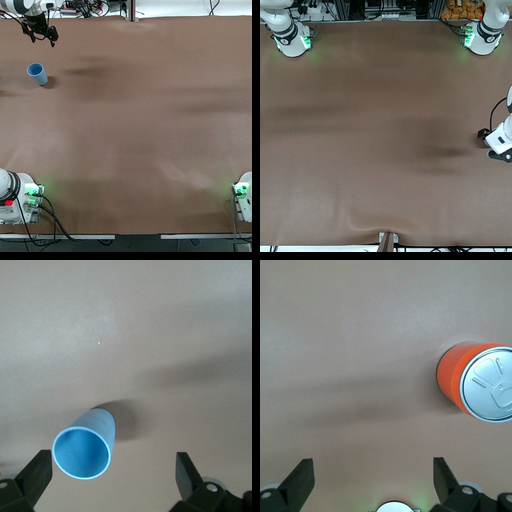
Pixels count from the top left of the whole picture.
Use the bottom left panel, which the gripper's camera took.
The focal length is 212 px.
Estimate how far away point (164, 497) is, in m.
0.414
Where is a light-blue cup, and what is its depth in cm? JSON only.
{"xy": [83, 446], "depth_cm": 35.1}
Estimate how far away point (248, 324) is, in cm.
31.2
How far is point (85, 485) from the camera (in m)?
0.423
